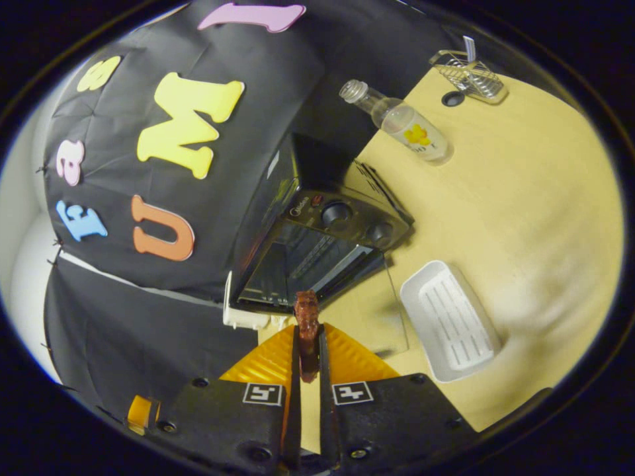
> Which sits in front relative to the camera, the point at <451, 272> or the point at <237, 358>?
the point at <451, 272>
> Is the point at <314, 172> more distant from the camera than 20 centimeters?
yes
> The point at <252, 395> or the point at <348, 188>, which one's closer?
the point at <252, 395>
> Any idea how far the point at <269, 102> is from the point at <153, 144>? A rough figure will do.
39 centimeters
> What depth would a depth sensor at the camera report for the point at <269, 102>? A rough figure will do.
43 centimeters
